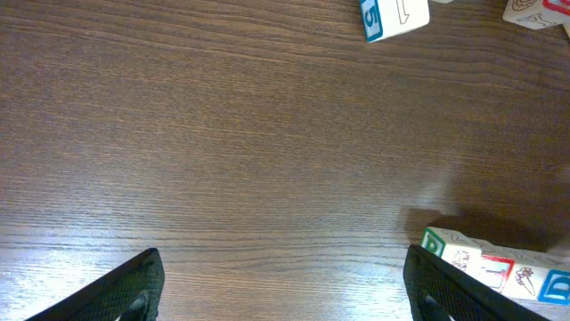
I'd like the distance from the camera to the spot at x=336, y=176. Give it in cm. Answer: Roughly 23 centimetres.
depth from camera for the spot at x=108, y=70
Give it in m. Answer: It's 0.20 metres away.
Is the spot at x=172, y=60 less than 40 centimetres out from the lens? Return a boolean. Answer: true
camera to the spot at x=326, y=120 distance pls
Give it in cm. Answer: The spot at x=326, y=120 sits about 22 centimetres away.
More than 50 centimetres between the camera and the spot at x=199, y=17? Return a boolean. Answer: false
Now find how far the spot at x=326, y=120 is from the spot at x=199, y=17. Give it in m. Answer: Around 0.12 metres.
